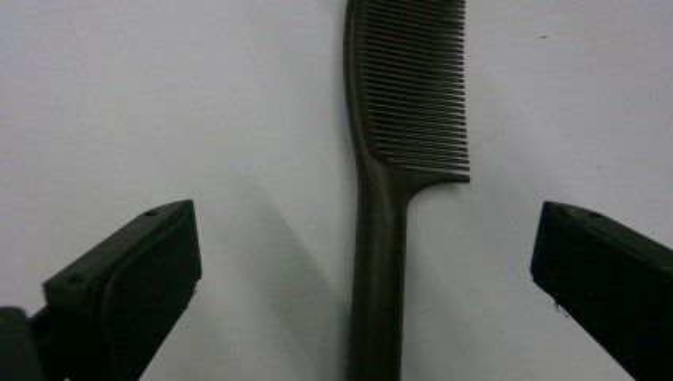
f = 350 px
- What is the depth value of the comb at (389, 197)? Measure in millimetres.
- That's 125mm.
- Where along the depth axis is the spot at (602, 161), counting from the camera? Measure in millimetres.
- I'd estimate 152mm.
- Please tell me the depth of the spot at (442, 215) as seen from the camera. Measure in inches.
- 5.6in, roughly.
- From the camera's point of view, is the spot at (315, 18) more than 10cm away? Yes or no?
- yes
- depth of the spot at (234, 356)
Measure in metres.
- Estimated at 0.127m.
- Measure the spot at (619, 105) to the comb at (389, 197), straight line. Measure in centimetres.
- It's about 12.2cm.
